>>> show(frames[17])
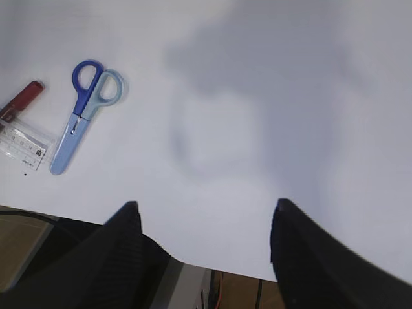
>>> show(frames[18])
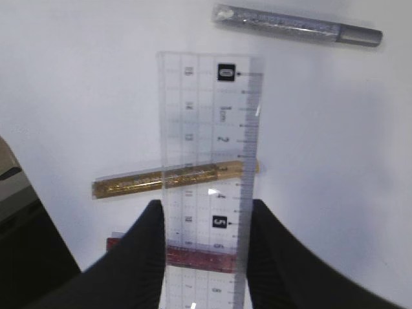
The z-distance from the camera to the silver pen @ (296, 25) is 24.1 centimetres.
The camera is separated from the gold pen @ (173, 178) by 11.0 centimetres.
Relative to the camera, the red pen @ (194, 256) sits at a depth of 11.9 centimetres.
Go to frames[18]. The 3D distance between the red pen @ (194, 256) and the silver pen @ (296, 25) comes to 19.7 centimetres.
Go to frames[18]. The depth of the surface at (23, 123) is 26.2 centimetres.
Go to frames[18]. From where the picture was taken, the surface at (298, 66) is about 25.2 centimetres away.
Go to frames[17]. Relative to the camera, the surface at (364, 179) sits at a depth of 30.5 centimetres.
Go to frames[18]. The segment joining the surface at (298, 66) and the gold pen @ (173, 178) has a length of 18.3 centimetres.
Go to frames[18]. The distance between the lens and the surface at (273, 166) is 25.5 centimetres.
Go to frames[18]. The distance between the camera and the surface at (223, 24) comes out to 25.3 centimetres.
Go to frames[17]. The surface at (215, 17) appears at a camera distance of 29.4 centimetres.
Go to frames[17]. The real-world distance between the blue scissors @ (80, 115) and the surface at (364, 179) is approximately 28.2 centimetres.
